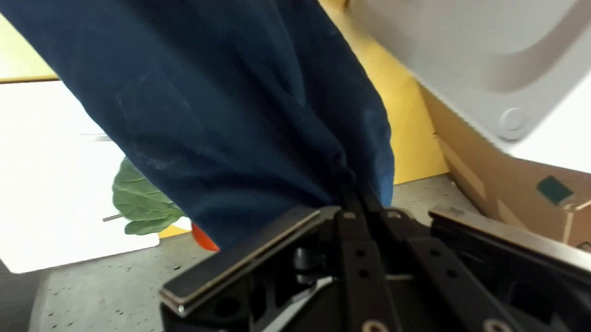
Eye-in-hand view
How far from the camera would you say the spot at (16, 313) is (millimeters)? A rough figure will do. 478 mm
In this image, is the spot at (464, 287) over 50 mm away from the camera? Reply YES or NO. YES
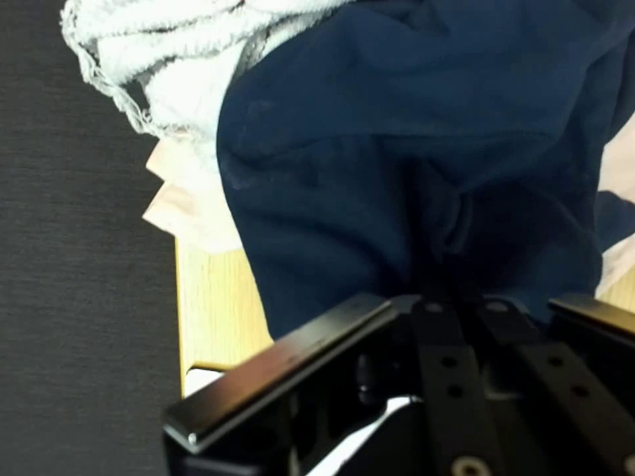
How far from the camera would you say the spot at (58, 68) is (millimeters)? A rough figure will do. 1167 mm
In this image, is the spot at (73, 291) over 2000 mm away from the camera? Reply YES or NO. NO
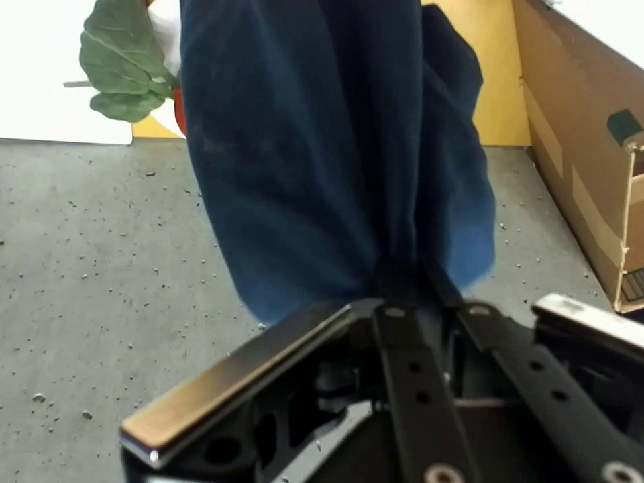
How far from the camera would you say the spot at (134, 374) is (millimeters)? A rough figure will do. 452 mm
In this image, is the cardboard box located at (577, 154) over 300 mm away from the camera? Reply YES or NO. YES
